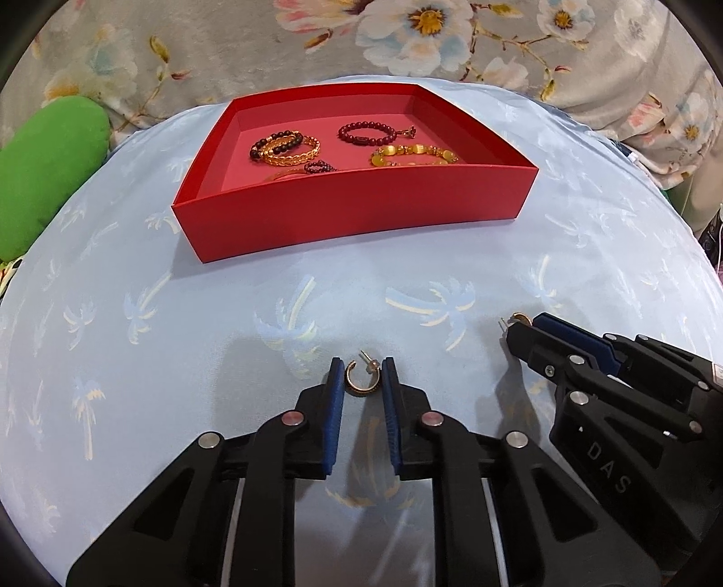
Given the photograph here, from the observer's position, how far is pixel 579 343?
0.105m

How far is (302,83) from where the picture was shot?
0.404 metres

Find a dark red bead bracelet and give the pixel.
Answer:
(368,133)

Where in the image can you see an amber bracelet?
(414, 156)

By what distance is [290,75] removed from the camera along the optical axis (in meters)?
0.381

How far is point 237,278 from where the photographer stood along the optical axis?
154mm

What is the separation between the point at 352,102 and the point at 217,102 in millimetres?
301

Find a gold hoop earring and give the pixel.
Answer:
(359,382)

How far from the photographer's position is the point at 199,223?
0.440 ft

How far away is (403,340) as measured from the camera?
0.449ft

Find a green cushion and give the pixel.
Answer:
[45, 166]

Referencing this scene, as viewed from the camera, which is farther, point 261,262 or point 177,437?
point 261,262

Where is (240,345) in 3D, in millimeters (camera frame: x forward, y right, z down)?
(132, -63, 27)

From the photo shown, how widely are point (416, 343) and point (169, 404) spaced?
134 millimetres

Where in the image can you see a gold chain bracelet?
(293, 159)

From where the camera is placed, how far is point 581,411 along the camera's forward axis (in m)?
0.058

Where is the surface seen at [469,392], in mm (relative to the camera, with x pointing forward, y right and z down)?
(122, 52, 48)

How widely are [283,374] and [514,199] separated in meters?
0.192

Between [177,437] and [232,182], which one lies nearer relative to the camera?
[177,437]

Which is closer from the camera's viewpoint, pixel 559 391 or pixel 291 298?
pixel 559 391

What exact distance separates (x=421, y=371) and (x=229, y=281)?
0.390 feet

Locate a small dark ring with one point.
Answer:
(318, 166)

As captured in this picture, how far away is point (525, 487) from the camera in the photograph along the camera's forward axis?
46mm
